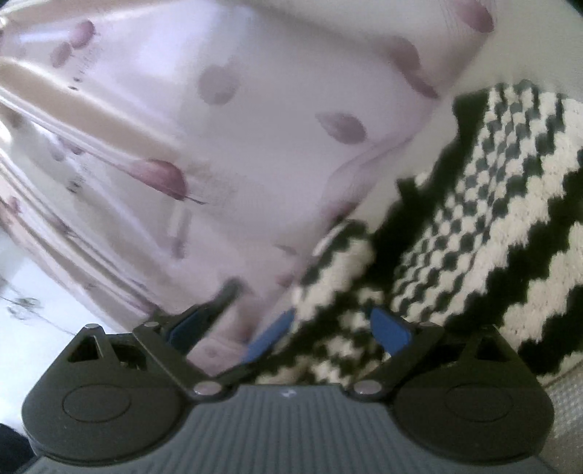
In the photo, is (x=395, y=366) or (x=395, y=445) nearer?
(x=395, y=445)

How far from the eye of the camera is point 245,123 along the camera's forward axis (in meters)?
0.440

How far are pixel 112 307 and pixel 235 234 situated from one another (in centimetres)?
89.4

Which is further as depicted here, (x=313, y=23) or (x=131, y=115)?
(x=131, y=115)

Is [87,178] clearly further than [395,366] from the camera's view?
Yes

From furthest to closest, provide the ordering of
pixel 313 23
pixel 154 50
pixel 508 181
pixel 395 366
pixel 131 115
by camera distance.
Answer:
1. pixel 131 115
2. pixel 154 50
3. pixel 313 23
4. pixel 508 181
5. pixel 395 366

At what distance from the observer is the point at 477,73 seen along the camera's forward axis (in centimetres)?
24.8

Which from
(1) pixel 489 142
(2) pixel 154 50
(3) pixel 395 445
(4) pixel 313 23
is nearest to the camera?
(3) pixel 395 445

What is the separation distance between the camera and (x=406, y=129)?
1.279 feet

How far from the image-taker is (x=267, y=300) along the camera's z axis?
0.771m

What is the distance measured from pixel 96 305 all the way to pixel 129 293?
0.423 meters

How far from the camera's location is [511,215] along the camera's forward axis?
94 millimetres

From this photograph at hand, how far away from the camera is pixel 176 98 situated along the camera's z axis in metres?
0.423

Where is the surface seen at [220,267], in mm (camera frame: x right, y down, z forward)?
(-182, 68, 725)

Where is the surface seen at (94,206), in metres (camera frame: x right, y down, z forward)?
(-0.589, -0.108, 0.672)

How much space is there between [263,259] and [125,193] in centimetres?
41.0

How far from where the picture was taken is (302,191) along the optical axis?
0.502 meters

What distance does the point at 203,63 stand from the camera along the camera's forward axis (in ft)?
1.239

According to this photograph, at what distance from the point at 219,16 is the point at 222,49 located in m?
0.061

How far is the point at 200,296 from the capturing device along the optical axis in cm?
78.6

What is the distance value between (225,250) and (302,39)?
0.516 m

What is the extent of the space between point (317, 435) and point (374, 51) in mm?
434

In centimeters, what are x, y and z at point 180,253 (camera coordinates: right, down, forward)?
(-30.0, 3.3, 72.4)
